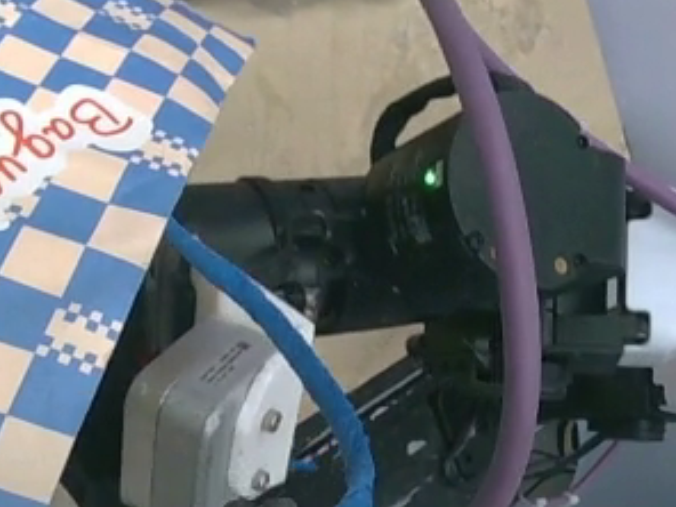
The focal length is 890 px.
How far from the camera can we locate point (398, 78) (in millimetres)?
644

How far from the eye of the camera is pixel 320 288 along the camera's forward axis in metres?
0.289

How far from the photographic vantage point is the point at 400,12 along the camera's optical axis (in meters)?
0.654

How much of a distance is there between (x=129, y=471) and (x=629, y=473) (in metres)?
0.636

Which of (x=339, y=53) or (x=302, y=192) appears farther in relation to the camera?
(x=339, y=53)

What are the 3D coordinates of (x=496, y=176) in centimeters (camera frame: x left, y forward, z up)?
(-4.0, 23.0, 1.9)

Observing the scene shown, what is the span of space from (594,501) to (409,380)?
0.229 metres

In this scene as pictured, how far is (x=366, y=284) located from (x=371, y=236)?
19mm

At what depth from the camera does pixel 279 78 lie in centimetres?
57.2

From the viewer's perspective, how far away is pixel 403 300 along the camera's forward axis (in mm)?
284

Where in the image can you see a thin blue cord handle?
(334, 407)

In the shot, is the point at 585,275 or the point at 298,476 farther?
the point at 298,476

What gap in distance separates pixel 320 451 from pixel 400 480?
7.0 centimetres

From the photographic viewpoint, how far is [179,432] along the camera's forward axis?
202 mm

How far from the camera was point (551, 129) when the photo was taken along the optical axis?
0.838 ft

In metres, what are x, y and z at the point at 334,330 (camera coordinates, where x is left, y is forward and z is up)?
(0.001, 0.306, -0.027)

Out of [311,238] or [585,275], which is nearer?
[585,275]

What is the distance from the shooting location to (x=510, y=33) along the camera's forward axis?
0.738m
